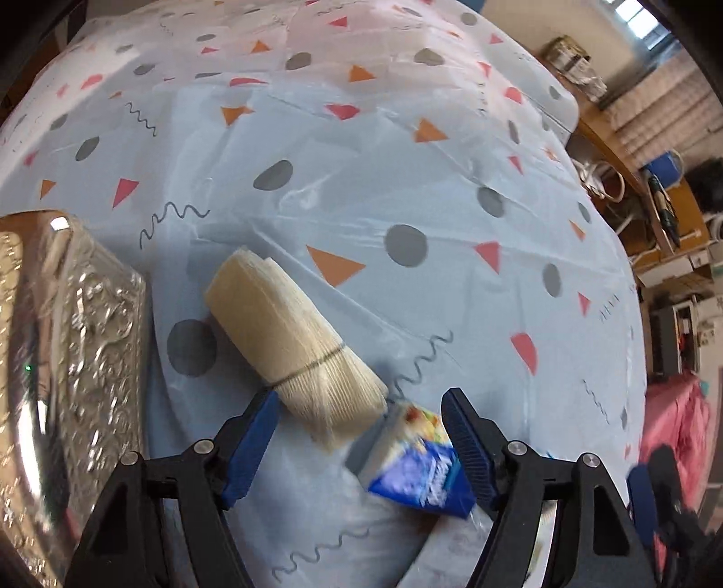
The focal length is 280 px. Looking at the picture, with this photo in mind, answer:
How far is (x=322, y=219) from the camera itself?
0.545 ft

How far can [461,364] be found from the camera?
17.3 centimetres

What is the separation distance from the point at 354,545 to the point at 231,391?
0.402ft

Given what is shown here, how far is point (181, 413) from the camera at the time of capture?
12.2 cm

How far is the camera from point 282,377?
116mm

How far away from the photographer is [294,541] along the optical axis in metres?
0.122

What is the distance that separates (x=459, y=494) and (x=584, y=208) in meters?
0.383

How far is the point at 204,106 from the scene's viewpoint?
15.5 centimetres

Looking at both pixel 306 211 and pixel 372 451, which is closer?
pixel 372 451

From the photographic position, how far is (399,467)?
123 mm

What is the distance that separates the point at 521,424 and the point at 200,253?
0.252 m

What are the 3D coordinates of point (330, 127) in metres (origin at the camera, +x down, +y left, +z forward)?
(-0.141, 0.022, 0.173)

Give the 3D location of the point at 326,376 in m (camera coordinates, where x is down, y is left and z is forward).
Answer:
(0.025, 0.014, 0.115)

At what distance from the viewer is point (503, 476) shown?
0.063 metres

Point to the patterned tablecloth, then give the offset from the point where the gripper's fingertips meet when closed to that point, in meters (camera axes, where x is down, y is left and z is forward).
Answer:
(407, 190), offset (-0.125, -0.035, 0.054)

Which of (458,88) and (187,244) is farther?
(458,88)

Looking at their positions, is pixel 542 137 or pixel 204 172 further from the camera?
pixel 542 137

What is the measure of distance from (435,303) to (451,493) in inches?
4.64
